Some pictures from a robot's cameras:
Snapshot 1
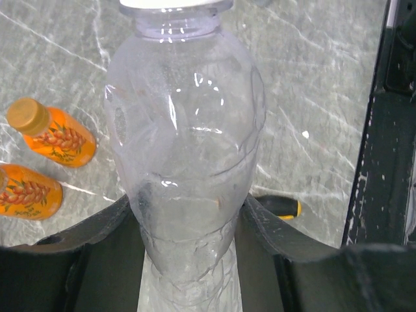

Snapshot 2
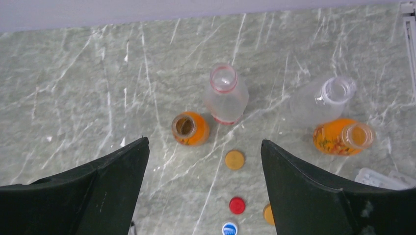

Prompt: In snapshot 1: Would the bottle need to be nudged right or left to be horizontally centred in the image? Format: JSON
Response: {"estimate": "right"}

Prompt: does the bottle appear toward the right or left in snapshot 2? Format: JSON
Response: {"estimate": "right"}

